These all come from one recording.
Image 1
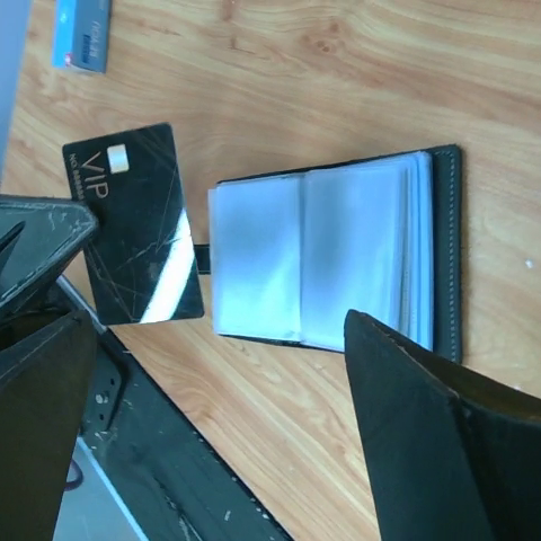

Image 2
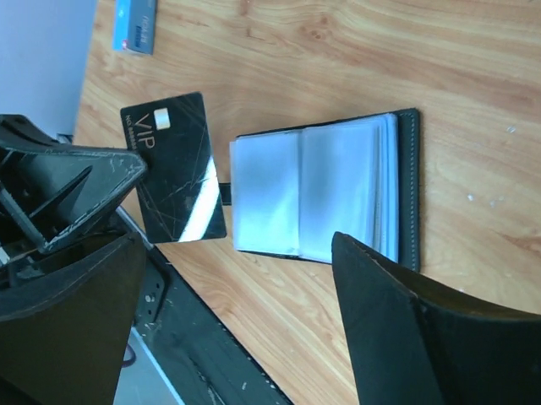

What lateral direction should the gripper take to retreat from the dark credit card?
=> Right.
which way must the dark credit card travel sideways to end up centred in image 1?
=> Right.
